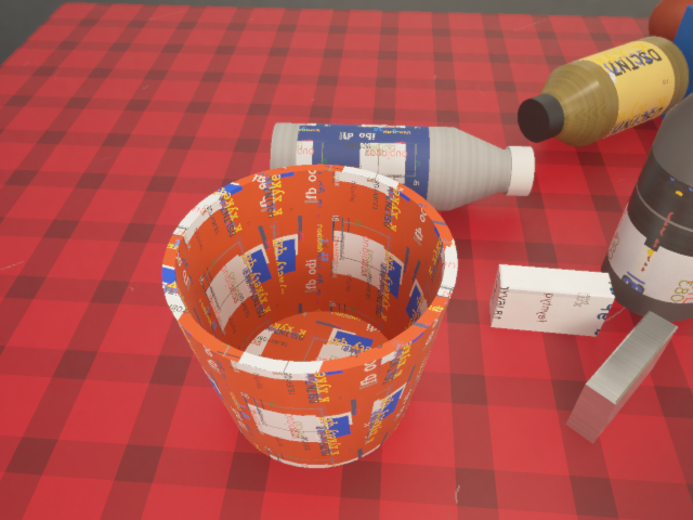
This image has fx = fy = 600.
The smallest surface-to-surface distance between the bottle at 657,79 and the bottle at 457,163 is 3.1 centimeters.
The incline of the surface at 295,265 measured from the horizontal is 82°.
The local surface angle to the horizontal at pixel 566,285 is 0°.
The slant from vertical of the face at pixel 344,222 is 7°.
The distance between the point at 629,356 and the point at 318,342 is 14.3 centimeters.
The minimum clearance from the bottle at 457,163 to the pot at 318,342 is 6.7 centimeters.
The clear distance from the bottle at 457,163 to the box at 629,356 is 10.7 centimeters.
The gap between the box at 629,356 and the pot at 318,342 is 6.7 centimeters.
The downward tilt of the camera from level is 45°.
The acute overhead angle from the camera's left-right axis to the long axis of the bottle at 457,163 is 3°.
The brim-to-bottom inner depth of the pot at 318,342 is 8.3 centimeters.
